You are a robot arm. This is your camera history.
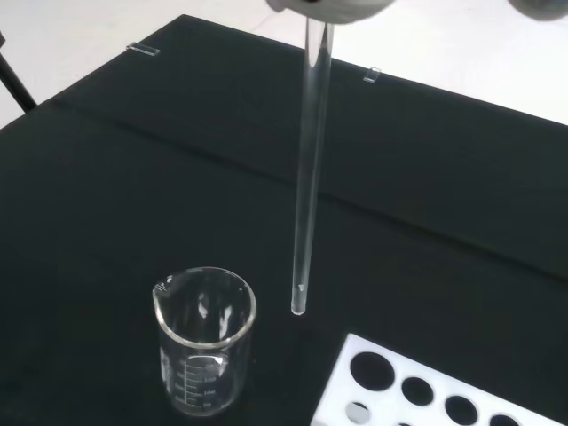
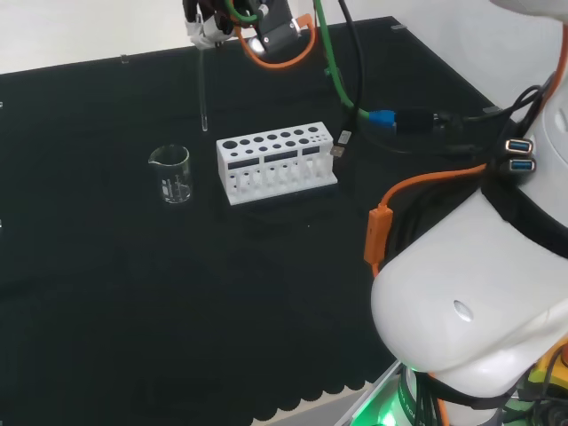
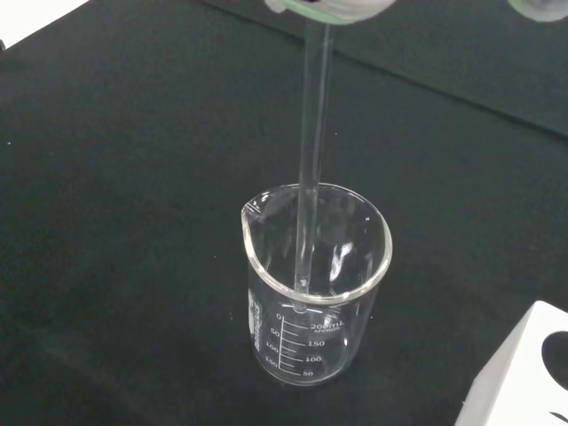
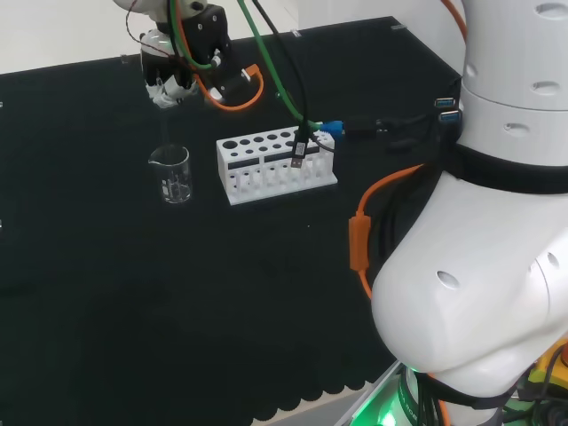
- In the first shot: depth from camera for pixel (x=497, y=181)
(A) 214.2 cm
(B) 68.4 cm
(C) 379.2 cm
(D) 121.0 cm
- B
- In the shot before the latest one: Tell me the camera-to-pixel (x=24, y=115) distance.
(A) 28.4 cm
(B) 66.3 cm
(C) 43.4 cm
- C
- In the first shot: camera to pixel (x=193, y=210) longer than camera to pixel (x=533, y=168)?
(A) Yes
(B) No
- B
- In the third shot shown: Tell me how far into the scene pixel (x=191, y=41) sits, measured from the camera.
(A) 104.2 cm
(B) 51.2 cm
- B
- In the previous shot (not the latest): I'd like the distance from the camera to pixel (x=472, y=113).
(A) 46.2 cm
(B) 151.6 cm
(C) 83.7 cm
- A
